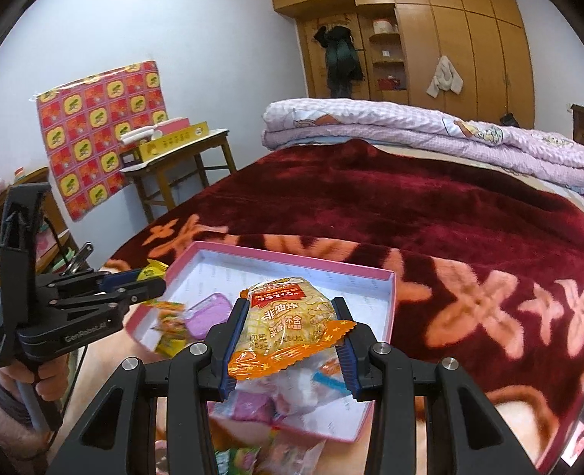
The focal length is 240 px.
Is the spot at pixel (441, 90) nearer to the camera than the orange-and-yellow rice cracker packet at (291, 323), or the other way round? Pretty sure it's the orange-and-yellow rice cracker packet at (291, 323).
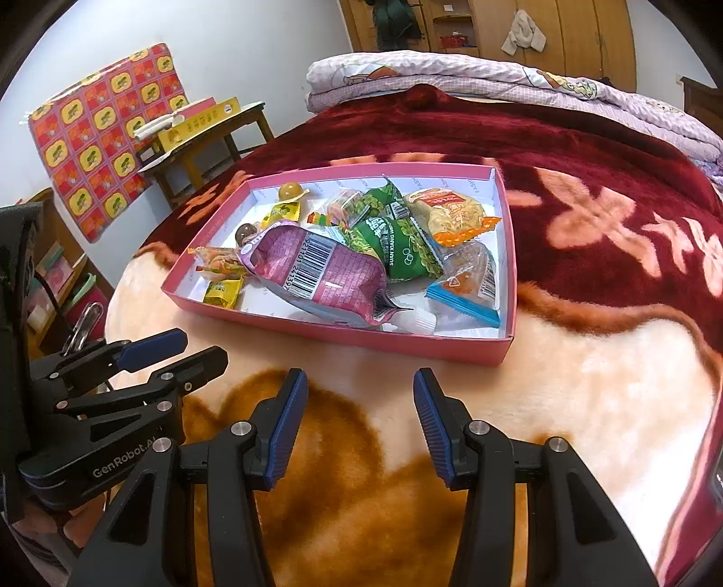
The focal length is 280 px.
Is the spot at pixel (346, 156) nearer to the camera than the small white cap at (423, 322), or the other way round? Pretty sure it's the small white cap at (423, 322).
